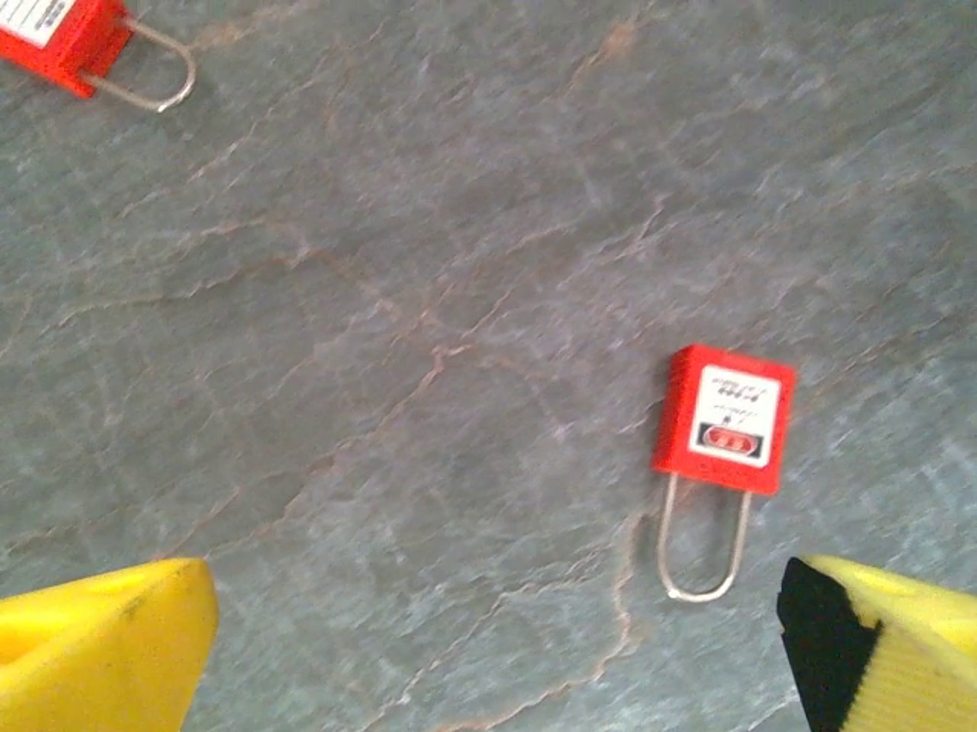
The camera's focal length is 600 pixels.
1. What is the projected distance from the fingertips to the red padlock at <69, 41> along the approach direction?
It's 18.1 centimetres.
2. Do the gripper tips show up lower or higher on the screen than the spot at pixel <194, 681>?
The gripper tips are higher in the picture.
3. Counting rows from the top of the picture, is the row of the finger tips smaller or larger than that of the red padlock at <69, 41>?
The row number is larger for the finger tips.
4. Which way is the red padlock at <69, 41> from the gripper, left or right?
The red padlock at <69, 41>? left.
